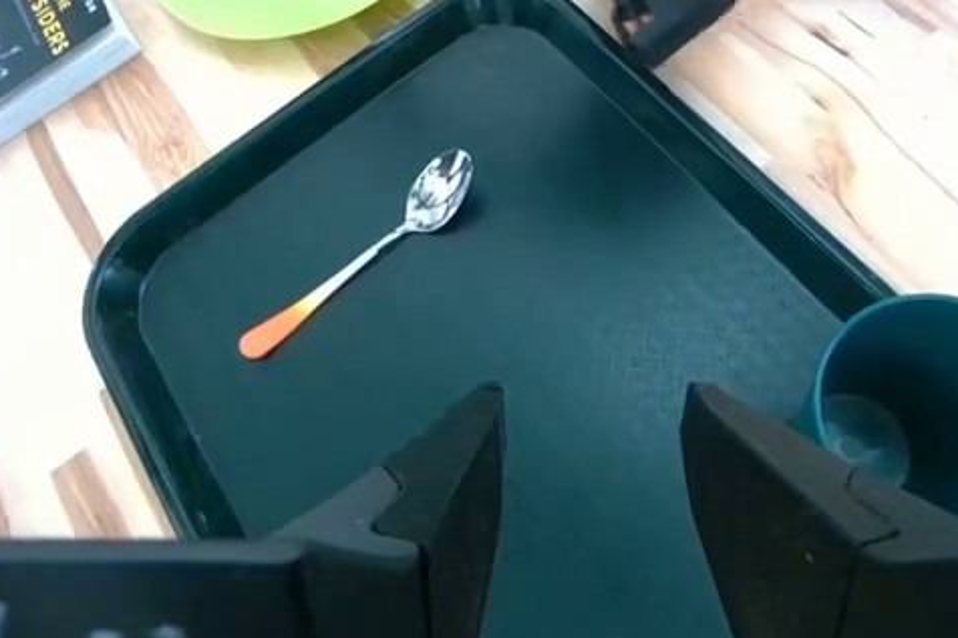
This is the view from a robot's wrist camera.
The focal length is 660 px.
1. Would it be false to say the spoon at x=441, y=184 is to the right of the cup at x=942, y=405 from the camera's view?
Yes.
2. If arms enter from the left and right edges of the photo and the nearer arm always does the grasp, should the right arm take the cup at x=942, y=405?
Yes.
